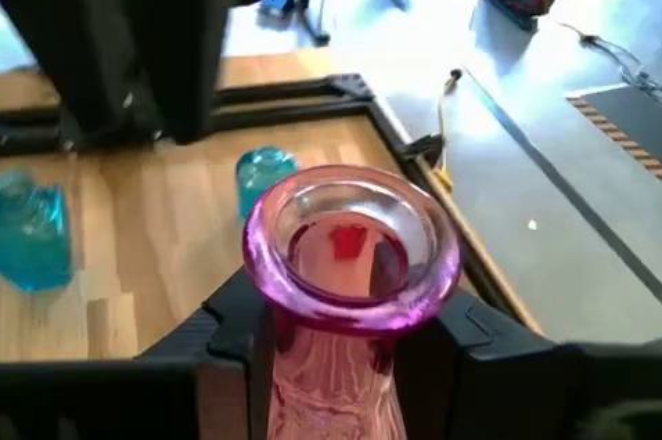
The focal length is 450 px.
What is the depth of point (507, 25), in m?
2.90
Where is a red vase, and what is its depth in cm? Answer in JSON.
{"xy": [351, 248], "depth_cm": 8.6}
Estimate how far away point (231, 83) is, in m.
0.70
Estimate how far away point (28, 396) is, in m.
0.04
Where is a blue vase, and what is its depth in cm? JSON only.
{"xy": [24, 234], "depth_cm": 37.6}
